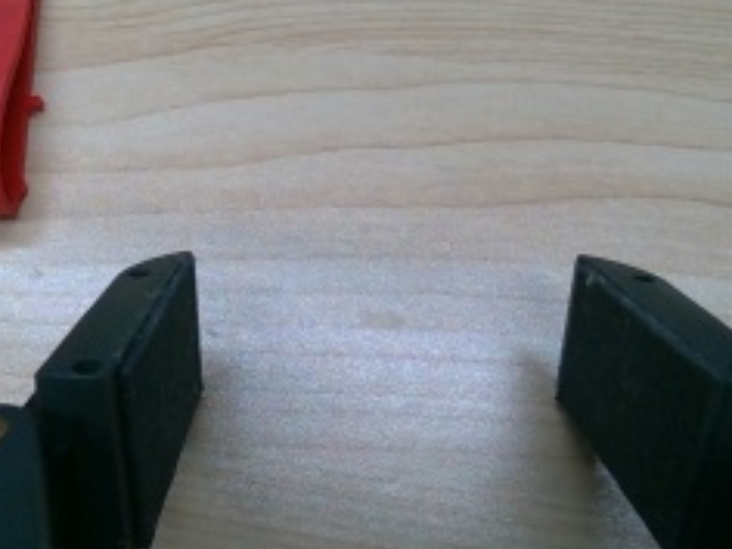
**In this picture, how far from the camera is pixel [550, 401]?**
~11.0 cm

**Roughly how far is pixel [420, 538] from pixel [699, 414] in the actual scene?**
~4.6 cm

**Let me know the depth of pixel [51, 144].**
~12.9 cm

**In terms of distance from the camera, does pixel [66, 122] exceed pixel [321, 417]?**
yes

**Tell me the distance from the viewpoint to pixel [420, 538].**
~9.8 cm

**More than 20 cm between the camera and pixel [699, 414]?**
no

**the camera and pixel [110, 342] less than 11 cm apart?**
yes

